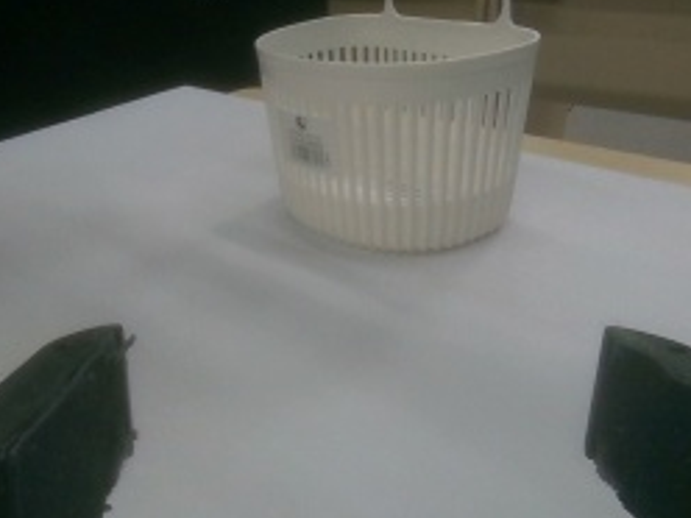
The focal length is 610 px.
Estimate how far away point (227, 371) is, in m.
0.26
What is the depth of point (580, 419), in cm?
22.5
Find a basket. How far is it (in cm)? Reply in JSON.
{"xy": [394, 87], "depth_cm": 28.3}
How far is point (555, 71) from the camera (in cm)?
163.7
